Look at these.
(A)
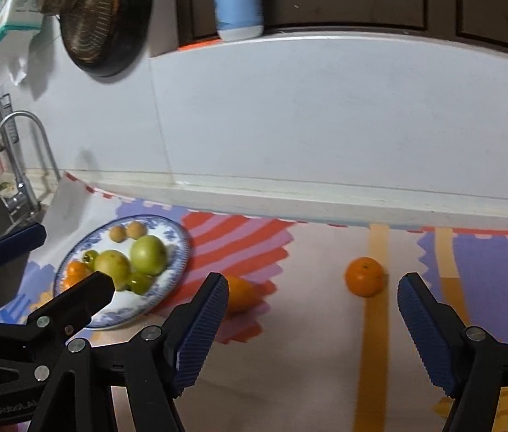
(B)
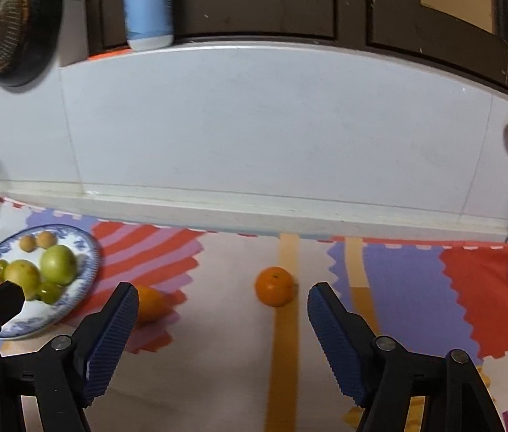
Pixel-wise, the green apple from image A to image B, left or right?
left

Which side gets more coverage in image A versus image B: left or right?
left

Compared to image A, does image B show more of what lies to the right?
yes

